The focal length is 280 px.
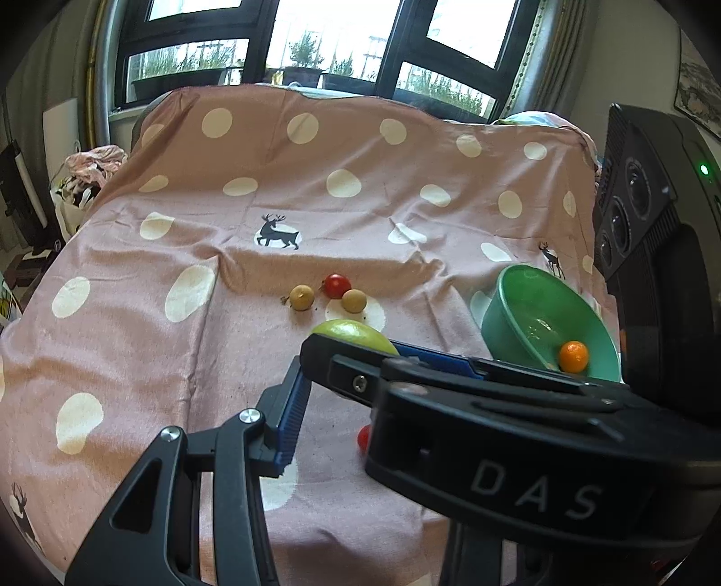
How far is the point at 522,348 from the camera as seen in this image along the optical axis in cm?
21.1

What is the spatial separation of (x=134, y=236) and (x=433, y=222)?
20.06 inches

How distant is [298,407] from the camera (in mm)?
94

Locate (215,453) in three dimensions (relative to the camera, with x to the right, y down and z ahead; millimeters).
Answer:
(-42, 46, 62)

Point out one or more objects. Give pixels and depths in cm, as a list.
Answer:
- green bowl (548, 316): 33.8 cm

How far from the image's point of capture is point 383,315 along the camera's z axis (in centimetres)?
30.9

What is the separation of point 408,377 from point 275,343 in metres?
0.207

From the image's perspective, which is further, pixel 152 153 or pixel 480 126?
pixel 480 126

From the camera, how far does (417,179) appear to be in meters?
0.540

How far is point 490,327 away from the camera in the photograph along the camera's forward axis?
0.866ft

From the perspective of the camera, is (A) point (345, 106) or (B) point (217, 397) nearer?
(B) point (217, 397)

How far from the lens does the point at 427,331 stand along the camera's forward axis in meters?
0.294

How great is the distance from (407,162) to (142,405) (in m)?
0.599

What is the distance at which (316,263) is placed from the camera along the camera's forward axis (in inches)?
12.18

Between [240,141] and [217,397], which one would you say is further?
[240,141]

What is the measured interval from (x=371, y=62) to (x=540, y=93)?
78.0 centimetres

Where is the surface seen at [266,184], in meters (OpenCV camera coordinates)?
(-0.179, -0.208, 0.468)

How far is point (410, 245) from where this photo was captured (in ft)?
1.217
